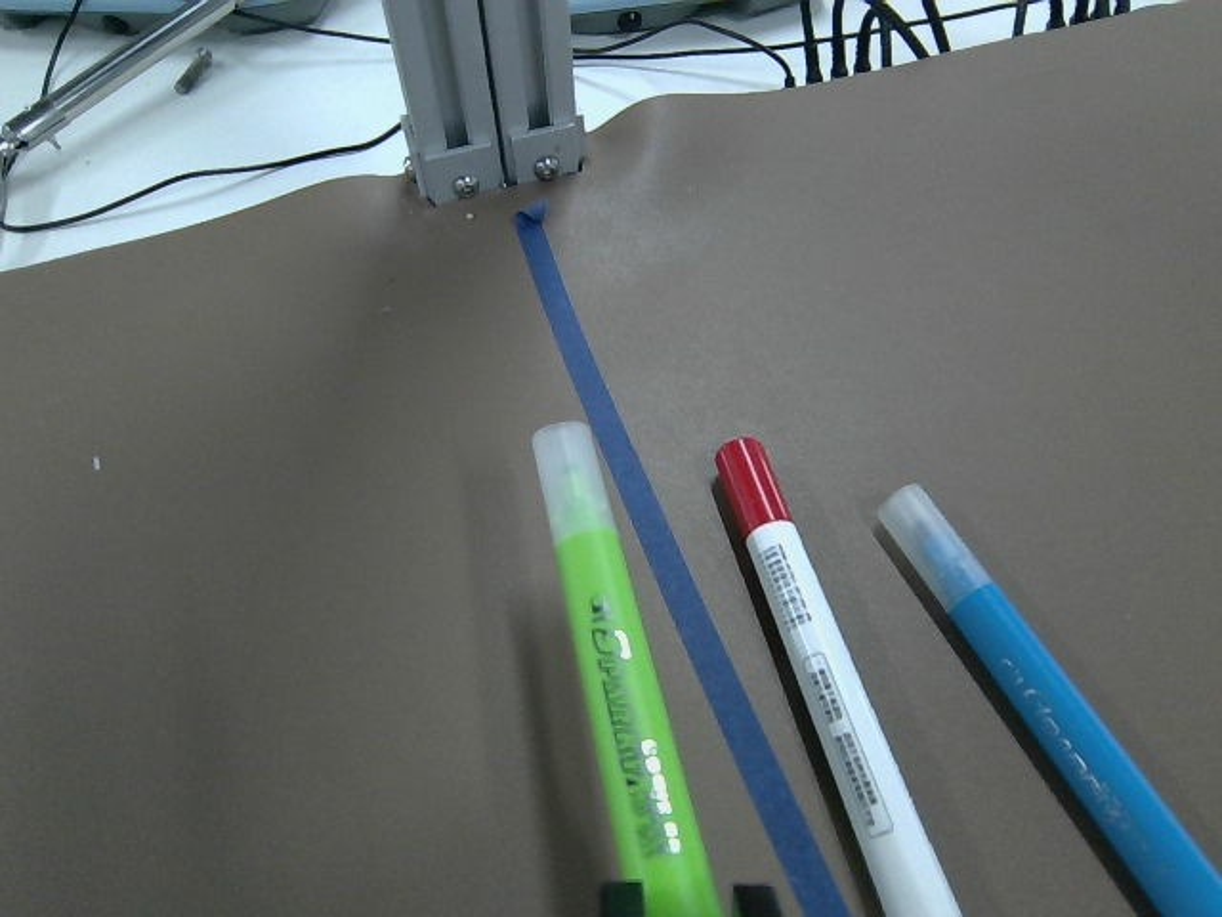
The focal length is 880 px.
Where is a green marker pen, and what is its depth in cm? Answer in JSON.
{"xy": [659, 845], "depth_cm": 16.5}
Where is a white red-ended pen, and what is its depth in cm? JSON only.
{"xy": [902, 860], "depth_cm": 19.8}
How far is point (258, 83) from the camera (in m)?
0.608
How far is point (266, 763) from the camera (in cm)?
22.9
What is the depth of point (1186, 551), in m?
0.255
